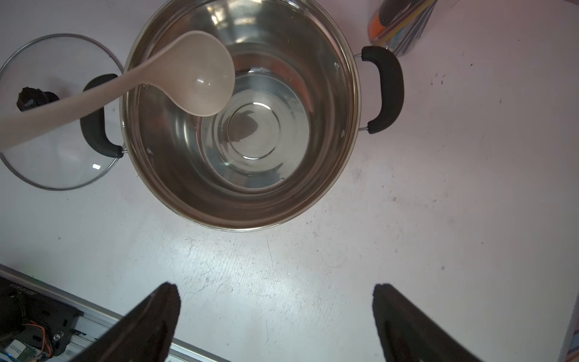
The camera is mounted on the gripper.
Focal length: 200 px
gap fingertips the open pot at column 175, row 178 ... 215 millimeters
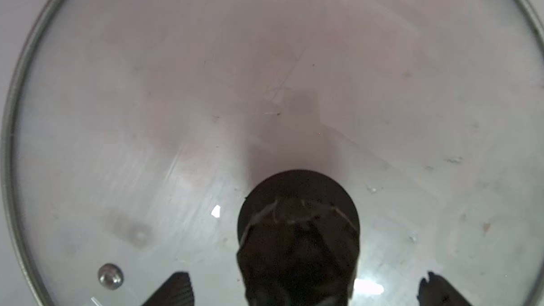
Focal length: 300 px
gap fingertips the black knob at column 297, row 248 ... 19 millimeters
